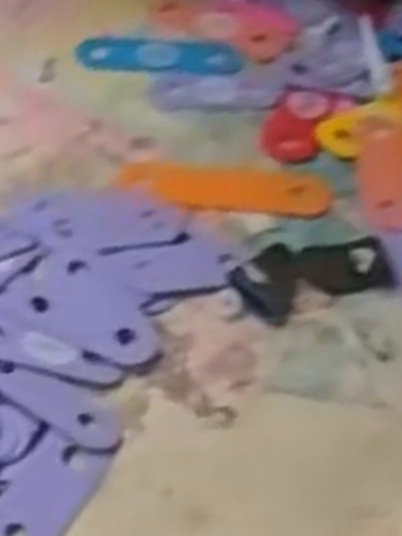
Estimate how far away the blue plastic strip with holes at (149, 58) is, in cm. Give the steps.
Edge pixels: (75, 52), (241, 59)
Actual size: about 7.7 cm
Size in the image = sqrt((241 - 75)^2 + (59 - 52)^2) = 166 px
Focal length: about 1240 px
Depth = focal length * actual size / size in the image = 1240 * 7.7 / 166 = 57.5 cm
